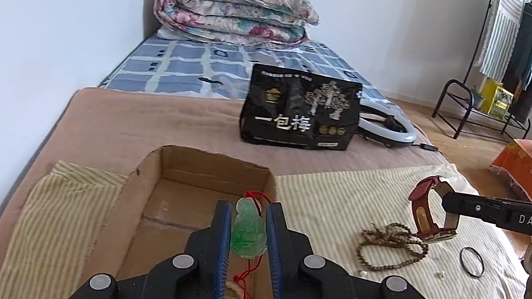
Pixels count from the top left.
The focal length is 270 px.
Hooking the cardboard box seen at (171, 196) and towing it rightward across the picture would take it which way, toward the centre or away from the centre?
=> Toward the centre.
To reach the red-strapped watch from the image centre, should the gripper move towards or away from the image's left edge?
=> Away from.
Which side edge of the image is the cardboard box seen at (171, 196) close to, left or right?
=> Left.
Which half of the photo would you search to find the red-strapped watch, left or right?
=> Right.
